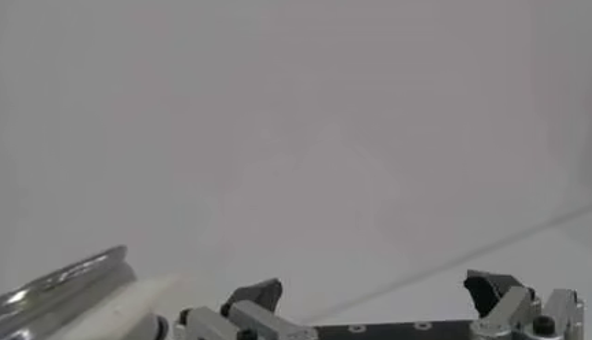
Q: Is it the surface at (409, 58) or the surface at (224, 195) that's farther from the camera?
[1] the surface at (224, 195)
[2] the surface at (409, 58)
A: 1
Q: camera to the surface at (104, 204) distance pls
[1] 1065 mm
[2] 425 mm
[3] 673 mm
[4] 1685 mm
A: 3
Q: Where along the depth axis is the surface at (554, 98), counting from the camera?
[1] 531 mm
[2] 1131 mm
A: 1
Q: Find the distance between the surface at (511, 88) and the camera.
[1] 1053 mm
[2] 2063 mm
[3] 537 mm
A: 3
Q: What's farther from the viewpoint: the surface at (130, 114) or the surface at (543, 130)?
[1] the surface at (130, 114)
[2] the surface at (543, 130)
A: 1
